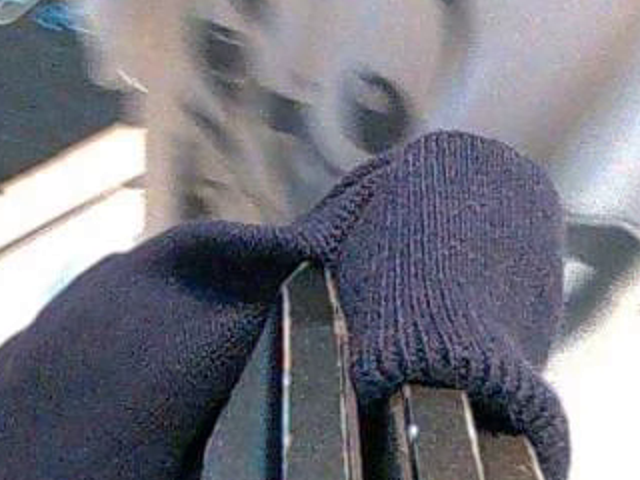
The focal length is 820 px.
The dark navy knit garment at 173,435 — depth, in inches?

It's 4.1 inches away.

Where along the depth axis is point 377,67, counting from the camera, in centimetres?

Maybe 36.6 centimetres.

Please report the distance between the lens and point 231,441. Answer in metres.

Its depth is about 0.073 metres.

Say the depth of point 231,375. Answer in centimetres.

It's roughly 10.1 centimetres from the lens.

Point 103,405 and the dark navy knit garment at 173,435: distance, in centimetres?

1.2 centimetres or so.

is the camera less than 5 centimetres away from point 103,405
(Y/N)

N

